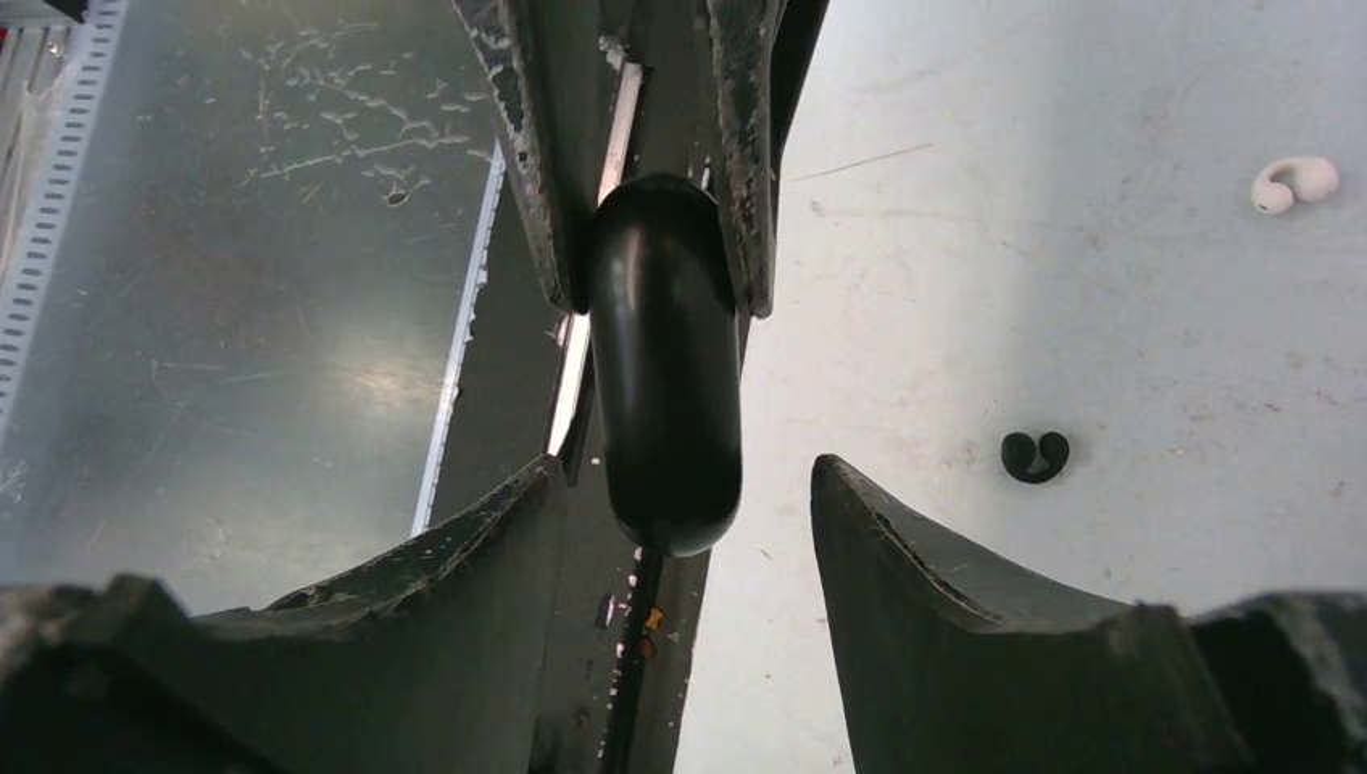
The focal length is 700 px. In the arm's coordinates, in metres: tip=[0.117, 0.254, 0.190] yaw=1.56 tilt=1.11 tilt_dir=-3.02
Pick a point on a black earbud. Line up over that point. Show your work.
Black earbud: at (1022, 452)
Where the gripper would land: (685, 471)
Offset right in the picture ≈ 0.099 m
Offset up in the picture ≈ 0.019 m
Picture right, in the arm's axes = (cos(yaw), sin(yaw)) = (cos(1.56), sin(1.56)) = (0.011, 1.000)
Picture up, in the arm's axes = (-sin(yaw), cos(yaw)) = (-1.000, 0.011)
Move = offset right × picture right + offset up × picture up = 0.099 × (0.011, 1.000) + 0.019 × (-1.000, 0.011) = (-0.018, 0.099) m
Target = tip + move = (0.117, 0.254) + (-0.018, 0.099) = (0.099, 0.353) m
Distance to move = √((-0.018)² + 0.099²) = 0.101 m
Lined up already (within 0.02 m)? 0.101 ≥ 0.02, so no
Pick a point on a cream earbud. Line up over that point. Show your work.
Cream earbud: at (1308, 170)
Where the gripper would land: (685, 471)
Offset right in the picture ≈ 0.216 m
Offset up in the picture ≈ 0.129 m
Picture right, in the arm's axes = (cos(yaw), sin(yaw)) = (cos(1.56), sin(1.56)) = (0.011, 1.000)
Picture up, in the arm's axes = (-sin(yaw), cos(yaw)) = (-1.000, 0.011)
Move = offset right × picture right + offset up × picture up = 0.216 × (0.011, 1.000) + 0.129 × (-1.000, 0.011) = (-0.127, 0.217) m
Target = tip + move = (0.117, 0.254) + (-0.127, 0.217) = (-0.010, 0.471) m
Distance to move = √((-0.127)² + 0.217²) = 0.251 m
Lined up already (within 0.02 m)? 0.251 ≥ 0.02, so no
